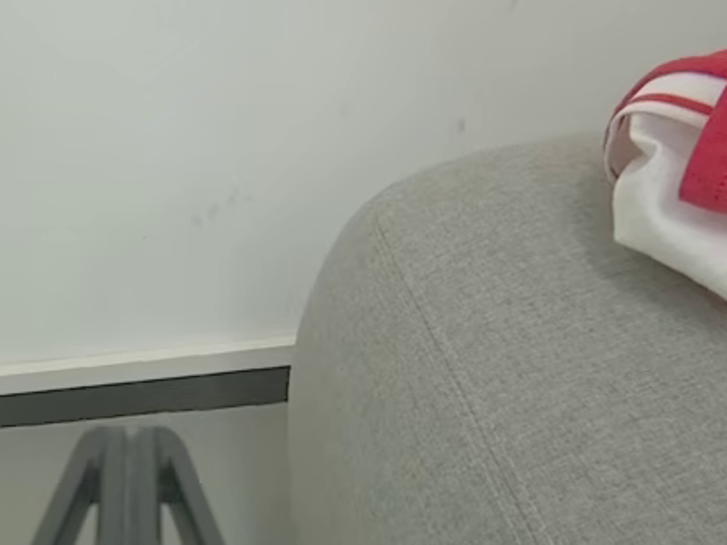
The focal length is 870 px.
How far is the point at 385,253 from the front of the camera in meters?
0.426

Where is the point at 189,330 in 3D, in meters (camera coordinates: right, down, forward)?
(-0.154, 0.050, 0.763)

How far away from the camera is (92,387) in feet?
2.508

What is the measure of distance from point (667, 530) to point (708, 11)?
0.553 meters

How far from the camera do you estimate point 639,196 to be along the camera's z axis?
33.7 centimetres

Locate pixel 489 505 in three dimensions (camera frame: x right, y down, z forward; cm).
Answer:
(4.0, 7.6, 29.0)

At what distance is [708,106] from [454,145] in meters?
0.404

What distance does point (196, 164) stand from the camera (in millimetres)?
688

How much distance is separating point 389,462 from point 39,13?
0.441 m

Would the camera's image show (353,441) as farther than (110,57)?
No

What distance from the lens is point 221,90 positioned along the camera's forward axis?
2.182 feet

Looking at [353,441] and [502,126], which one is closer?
[353,441]

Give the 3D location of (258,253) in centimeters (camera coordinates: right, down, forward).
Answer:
(-8.9, -1.7, 74.0)

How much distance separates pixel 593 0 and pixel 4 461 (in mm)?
602

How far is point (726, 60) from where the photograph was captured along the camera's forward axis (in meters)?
0.342

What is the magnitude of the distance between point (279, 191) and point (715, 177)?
0.443m

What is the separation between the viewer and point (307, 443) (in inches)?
18.15

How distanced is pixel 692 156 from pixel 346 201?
0.436 m

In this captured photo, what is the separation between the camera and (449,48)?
69.1cm

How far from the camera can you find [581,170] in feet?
1.414
